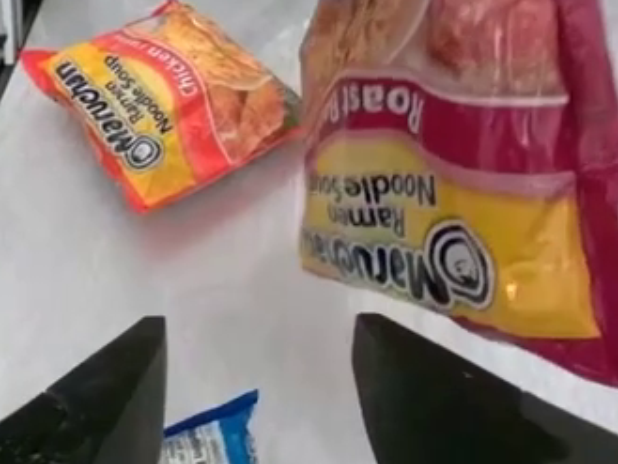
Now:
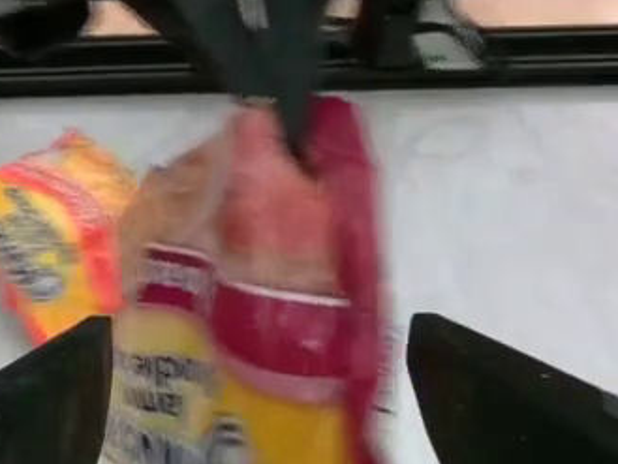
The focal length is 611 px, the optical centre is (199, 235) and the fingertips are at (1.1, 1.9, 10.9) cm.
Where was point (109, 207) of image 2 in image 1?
[205, 74]
